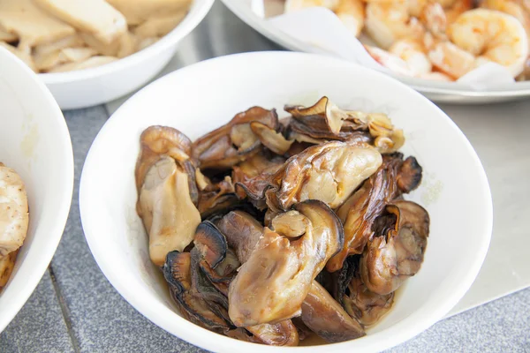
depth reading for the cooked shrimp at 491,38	469 millimetres
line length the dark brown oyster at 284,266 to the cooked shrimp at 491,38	267 millimetres
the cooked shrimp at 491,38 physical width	36 millimetres
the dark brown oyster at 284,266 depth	269 millimetres
